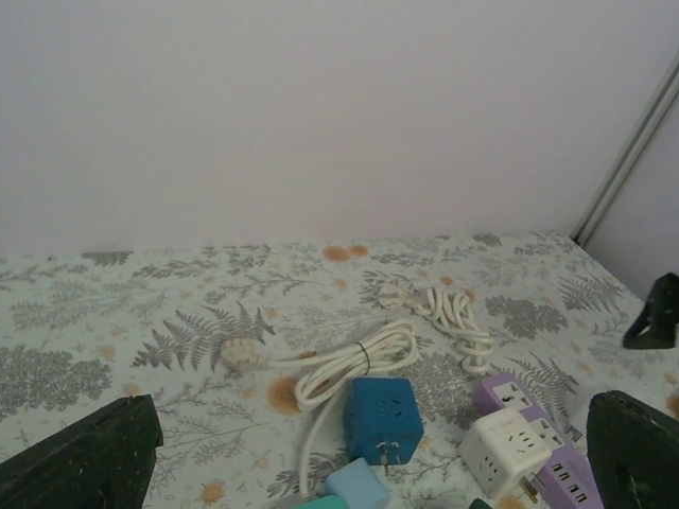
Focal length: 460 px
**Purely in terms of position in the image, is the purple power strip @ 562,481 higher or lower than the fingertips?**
Lower.

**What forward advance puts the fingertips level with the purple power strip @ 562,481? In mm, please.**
231 millimetres.

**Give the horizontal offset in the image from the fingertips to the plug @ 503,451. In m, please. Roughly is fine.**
Right by 0.12 metres.

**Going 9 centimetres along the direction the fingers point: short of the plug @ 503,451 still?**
Yes.

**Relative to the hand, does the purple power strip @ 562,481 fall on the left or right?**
Right.

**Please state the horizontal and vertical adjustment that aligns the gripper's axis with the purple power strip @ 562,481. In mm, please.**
Right by 187 millimetres, down by 308 millimetres.

